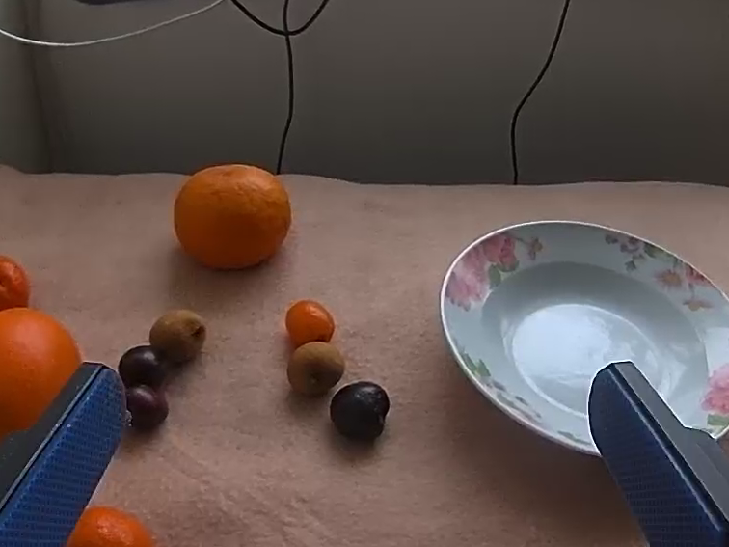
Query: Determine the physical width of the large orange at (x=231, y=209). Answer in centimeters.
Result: 7.0cm
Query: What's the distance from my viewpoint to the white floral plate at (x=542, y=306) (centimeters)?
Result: 32.8cm
